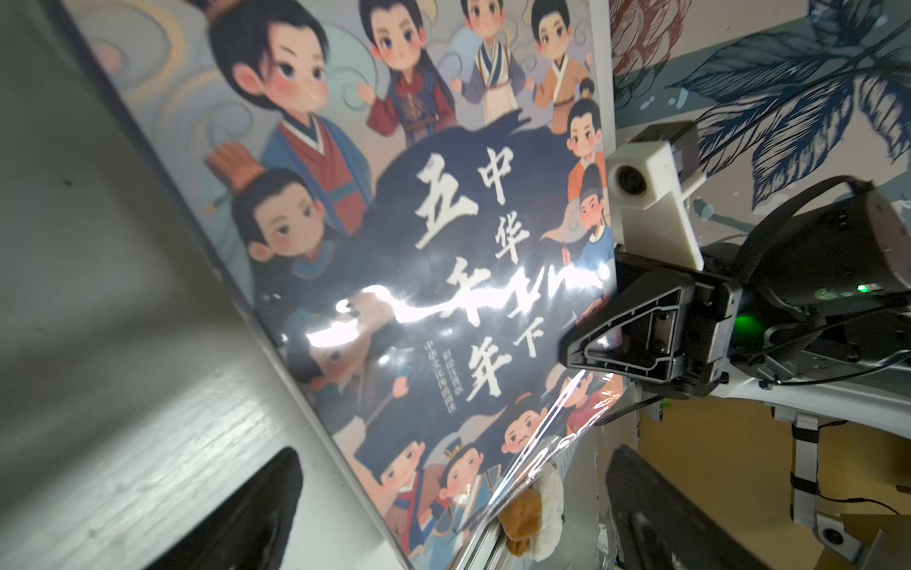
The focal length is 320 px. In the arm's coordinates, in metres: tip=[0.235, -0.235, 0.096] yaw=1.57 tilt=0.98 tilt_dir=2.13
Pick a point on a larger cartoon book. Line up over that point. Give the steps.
Larger cartoon book: pixel (371, 143)
Spot straight below the gripper: (367, 425)
Offset right in the picture: about -0.009 m
Offset up in the picture: about 0.090 m
Picture right, in the arm's axes = (cos(yaw), sin(yaw)) = (cos(1.57), sin(1.57)) = (0.001, 1.000)
Picture up, in the arm's axes = (-sin(yaw), cos(yaw)) = (-1.000, 0.001)
Move = offset right * picture right + offset up * picture up = -0.009 * (0.001, 1.000) + 0.090 * (-1.000, 0.001) = (-0.090, -0.009) m
Goal = tip + move = (0.235, -0.235) + (-0.090, -0.009) = (0.145, -0.244) m
Distance to move = sqrt((-0.090)^2 + (-0.009)^2) = 0.090 m
Lined up before the move (within 0.02 m)? 0.090 >= 0.02, so no
